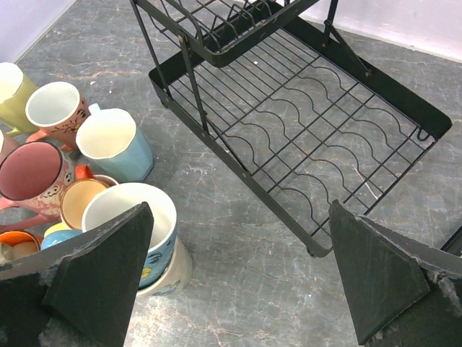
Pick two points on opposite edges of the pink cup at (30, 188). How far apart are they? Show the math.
True span ≈ 13.1 cm
Opposite edges: (13, 229), (49, 143)
Span in the image = √((49 - 13)² + (229 - 143)²) = 93 px
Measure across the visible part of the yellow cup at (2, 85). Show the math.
True span ≈ 9.4 cm
Opposite edges: (2, 63), (3, 122)
Span in the image = √((3 - 2)² + (122 - 63)²) = 59 px
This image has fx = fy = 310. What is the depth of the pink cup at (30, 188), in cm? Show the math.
Distance from the camera = focal length × true span / span in the image = 310 × 13.1 / 93 = 43.7 cm
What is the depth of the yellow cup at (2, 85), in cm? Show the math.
Distance from the camera = focal length × true span / span in the image = 310 × 9.4 / 59 = 49.4 cm
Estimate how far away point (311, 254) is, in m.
0.45
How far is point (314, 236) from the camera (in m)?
0.46
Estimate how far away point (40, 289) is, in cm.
6.8
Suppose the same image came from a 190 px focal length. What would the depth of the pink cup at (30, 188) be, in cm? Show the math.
Distance from the camera = focal length × true span / span in the image = 190 × 13.1 / 93 = 26.8 cm
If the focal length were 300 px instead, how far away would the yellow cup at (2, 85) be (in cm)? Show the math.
Distance from the camera = focal length × true span / span in the image = 300 × 9.4 / 59 = 47.8 cm
